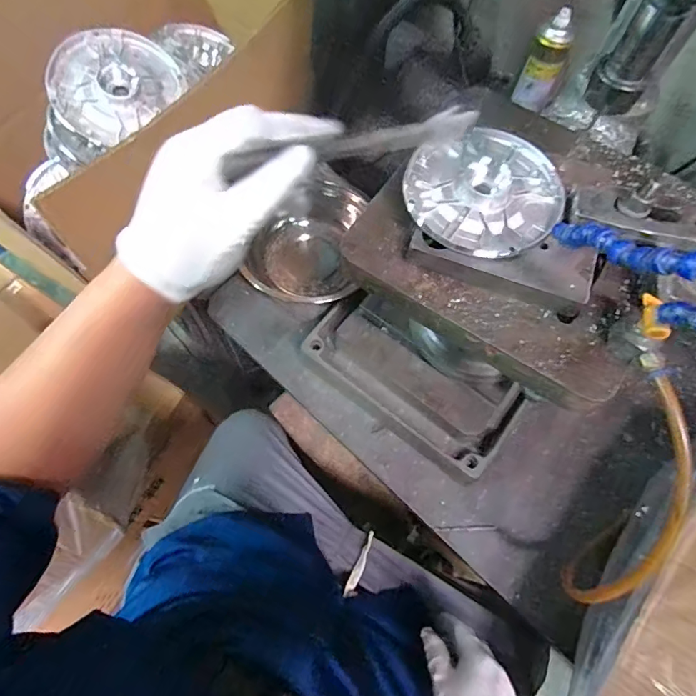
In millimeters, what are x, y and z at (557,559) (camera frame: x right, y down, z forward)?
(280, 283, 628)

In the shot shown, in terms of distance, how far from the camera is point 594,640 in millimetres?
477

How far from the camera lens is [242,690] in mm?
310

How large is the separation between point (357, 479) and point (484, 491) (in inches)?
15.76

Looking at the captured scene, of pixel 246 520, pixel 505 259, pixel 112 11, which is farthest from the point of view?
pixel 112 11

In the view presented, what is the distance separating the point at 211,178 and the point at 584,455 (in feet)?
2.113

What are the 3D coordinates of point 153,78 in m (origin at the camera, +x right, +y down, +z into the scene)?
(-0.213, -0.295, 0.514)

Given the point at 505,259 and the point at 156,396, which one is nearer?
the point at 505,259

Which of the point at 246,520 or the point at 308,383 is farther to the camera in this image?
the point at 308,383

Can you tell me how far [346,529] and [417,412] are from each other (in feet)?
0.623

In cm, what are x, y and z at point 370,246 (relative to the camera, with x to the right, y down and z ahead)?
(2.0, -9.2, 42.4)

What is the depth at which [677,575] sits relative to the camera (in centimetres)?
47.3

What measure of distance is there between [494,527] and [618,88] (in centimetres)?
53.5

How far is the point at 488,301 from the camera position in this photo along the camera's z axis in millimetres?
406

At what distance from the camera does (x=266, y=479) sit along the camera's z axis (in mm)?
635

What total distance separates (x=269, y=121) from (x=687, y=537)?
1.824 feet

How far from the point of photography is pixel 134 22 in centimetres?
69.0

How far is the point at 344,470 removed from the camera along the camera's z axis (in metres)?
0.993

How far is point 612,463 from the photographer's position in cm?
67.2

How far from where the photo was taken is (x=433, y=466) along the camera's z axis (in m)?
0.658

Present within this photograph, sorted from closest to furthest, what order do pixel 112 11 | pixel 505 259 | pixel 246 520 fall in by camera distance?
pixel 505 259 → pixel 246 520 → pixel 112 11

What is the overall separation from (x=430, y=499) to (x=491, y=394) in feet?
0.552

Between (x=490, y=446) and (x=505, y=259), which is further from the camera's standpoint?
(x=490, y=446)
